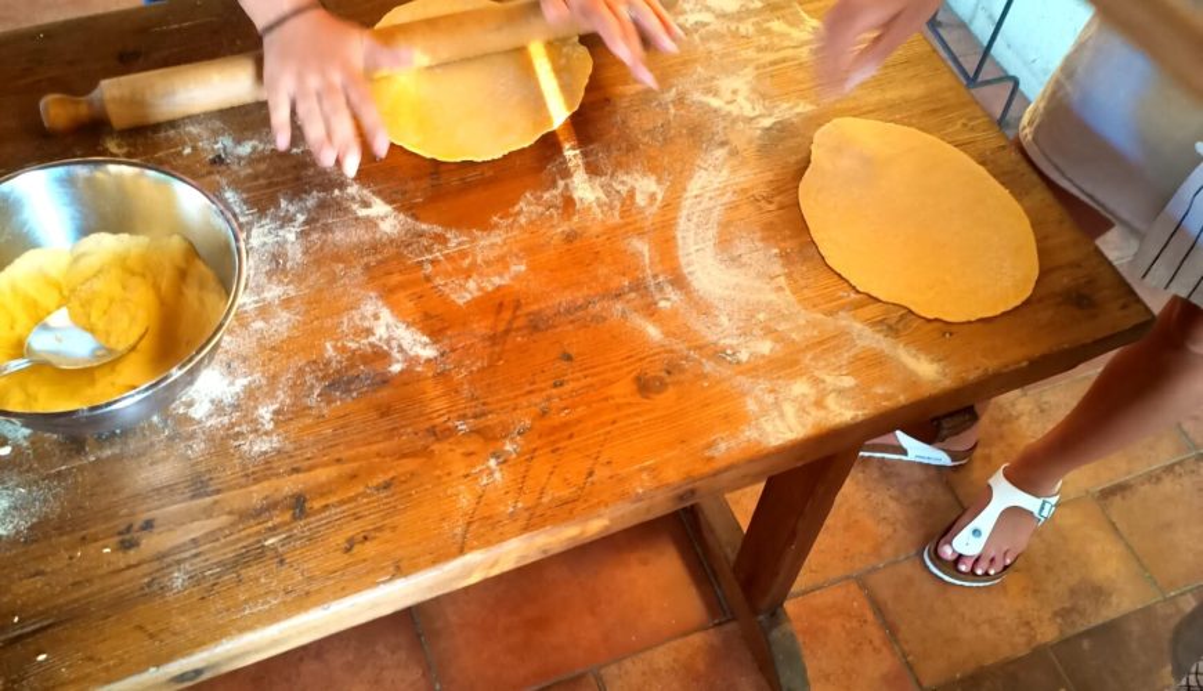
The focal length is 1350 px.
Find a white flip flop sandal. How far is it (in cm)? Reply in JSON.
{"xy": [985, 528], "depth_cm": 181.5}
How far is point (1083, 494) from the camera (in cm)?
195.0
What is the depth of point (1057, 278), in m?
1.32
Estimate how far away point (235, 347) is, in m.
1.23
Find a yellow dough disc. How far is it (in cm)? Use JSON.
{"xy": [917, 220], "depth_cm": 137.5}
